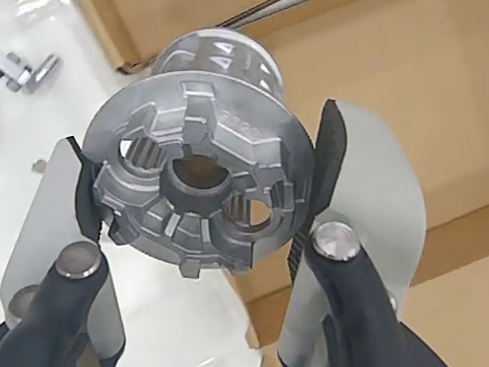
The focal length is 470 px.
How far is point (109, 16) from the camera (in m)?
0.336
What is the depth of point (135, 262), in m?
0.382
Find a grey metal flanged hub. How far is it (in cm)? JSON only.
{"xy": [202, 156], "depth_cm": 11.3}
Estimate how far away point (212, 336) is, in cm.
30.9
